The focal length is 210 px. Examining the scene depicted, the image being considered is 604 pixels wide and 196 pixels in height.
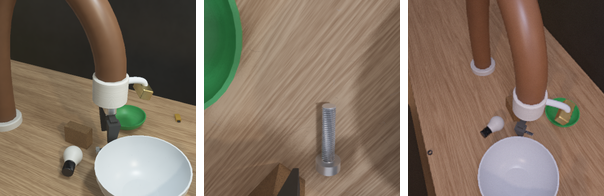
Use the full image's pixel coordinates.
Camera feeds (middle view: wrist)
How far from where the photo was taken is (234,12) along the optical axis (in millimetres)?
107

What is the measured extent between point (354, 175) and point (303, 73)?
0.316 feet

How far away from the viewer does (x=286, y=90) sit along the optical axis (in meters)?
0.15

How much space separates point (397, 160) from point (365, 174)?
2.8 cm

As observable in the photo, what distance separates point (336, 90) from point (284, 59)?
0.04 metres

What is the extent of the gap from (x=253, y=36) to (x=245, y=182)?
121mm

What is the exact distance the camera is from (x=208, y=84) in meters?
0.14

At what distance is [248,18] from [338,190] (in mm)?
152

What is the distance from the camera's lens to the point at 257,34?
139mm

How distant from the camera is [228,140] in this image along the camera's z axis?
16.7cm

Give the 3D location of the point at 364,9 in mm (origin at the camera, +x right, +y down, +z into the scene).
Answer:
(39, -56, 132)

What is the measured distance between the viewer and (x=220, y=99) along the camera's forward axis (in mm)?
156

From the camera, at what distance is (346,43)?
5.47 inches

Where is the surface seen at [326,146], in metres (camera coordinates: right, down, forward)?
(0.018, 0.035, 0.151)

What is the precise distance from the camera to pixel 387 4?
130mm

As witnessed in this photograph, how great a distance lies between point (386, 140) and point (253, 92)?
108mm

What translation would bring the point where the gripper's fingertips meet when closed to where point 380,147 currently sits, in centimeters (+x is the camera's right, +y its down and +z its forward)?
(3.5, -0.4, 4.9)

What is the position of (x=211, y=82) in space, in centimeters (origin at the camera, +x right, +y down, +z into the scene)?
(-5.9, -1.0, 13.8)
